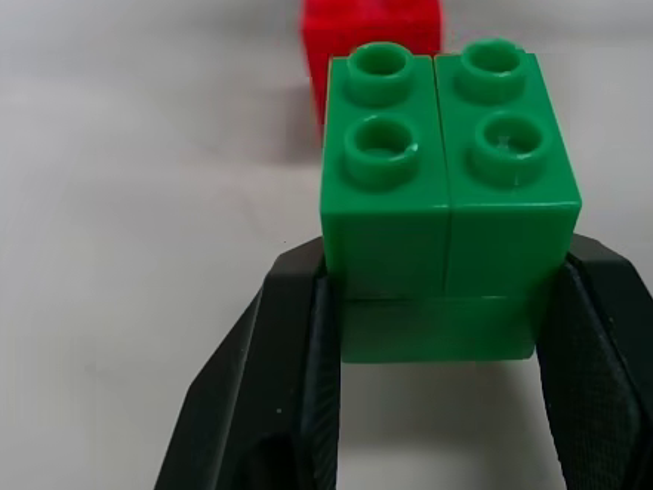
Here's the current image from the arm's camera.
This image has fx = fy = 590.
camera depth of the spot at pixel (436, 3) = 12.2cm
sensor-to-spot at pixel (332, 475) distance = 7.4cm
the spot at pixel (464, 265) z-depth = 7.9cm
